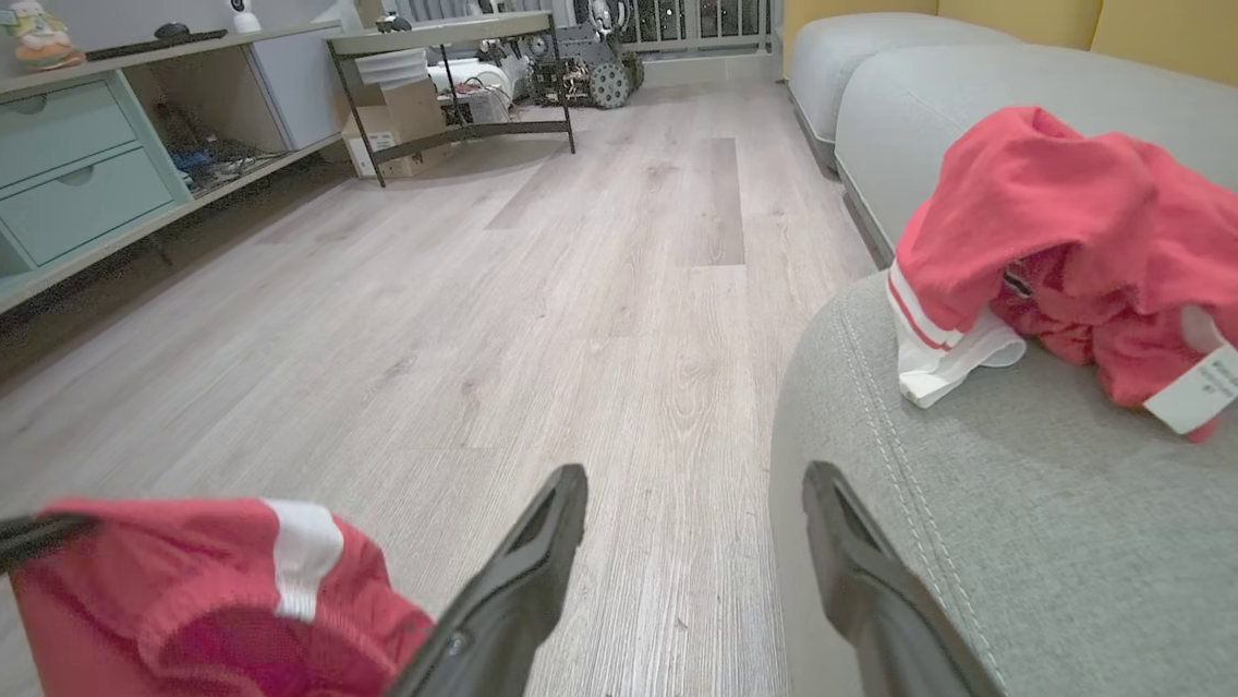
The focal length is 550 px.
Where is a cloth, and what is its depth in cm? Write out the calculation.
Location: (1070, 230)
Edge pixels: (1101, 383), (1185, 166)
Size in pixels = √((1185 - 1101)² + (383 - 166)²) = 233 px
Real size ≈ 10.2 cm
Depth = focal length · real size / size in pixels = 550 · 10.2 / 233 = 24.1 cm
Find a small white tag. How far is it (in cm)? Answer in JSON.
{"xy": [1206, 388], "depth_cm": 22.7}
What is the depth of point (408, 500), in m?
0.76
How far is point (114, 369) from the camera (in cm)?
112.7
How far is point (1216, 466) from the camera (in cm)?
22.9
